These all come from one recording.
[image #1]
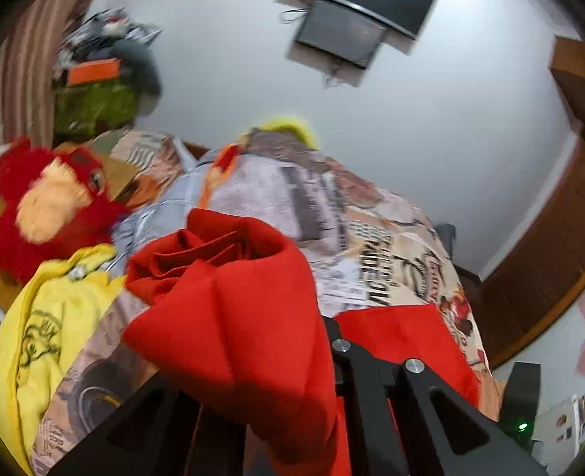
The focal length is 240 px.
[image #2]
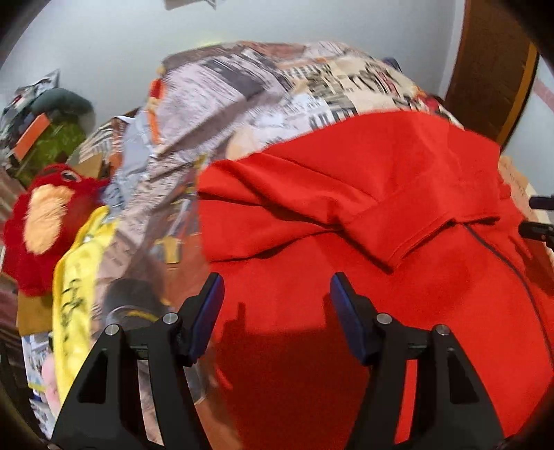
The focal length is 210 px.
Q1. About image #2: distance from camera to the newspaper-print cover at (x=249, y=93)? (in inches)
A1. ~14.1 inches

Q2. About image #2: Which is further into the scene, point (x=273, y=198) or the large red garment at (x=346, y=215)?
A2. point (x=273, y=198)

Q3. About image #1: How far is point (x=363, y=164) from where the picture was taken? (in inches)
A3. ~50.9 inches

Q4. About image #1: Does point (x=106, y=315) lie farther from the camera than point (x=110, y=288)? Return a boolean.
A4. false

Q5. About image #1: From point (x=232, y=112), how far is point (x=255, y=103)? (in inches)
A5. ~5.3 inches

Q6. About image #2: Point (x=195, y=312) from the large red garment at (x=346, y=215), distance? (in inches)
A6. ~5.4 inches

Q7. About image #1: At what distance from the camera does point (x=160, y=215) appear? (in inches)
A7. ~14.1 inches

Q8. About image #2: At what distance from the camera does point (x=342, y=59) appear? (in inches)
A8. ~15.7 inches

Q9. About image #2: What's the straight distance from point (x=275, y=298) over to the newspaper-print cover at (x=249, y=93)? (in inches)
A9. ~14.6 inches

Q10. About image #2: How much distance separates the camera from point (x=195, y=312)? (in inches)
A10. ~3.1 inches

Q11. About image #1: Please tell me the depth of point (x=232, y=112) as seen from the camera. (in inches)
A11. ~45.8 inches

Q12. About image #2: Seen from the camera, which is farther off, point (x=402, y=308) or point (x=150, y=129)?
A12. point (x=150, y=129)

